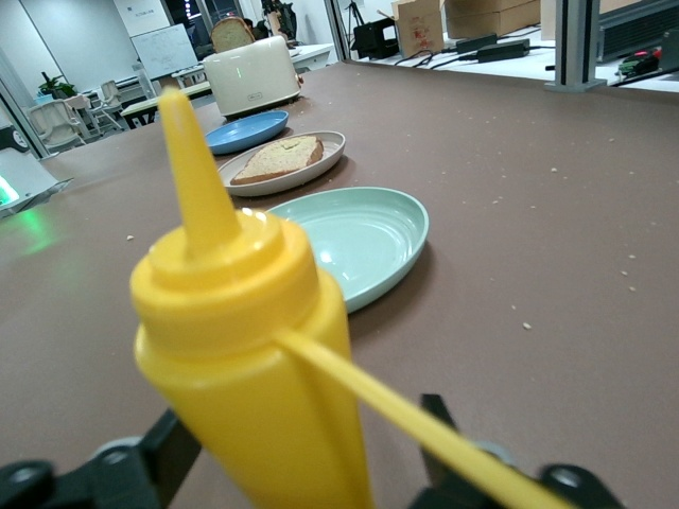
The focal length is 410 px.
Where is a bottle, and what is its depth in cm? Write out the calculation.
Position in the image: (256, 362)
Opposite edges: (139, 317), (340, 290)
Apparent size = sqrt((340 - 139)^2 + (317 - 290)^2) = 203 px
Actual size ≈ 3.9 cm
Distance = focal length * actual size / apparent size = 410 * 3.9 / 203 = 7.9 cm
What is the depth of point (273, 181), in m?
0.515
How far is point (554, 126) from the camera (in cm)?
49.9
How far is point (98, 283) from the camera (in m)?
0.444
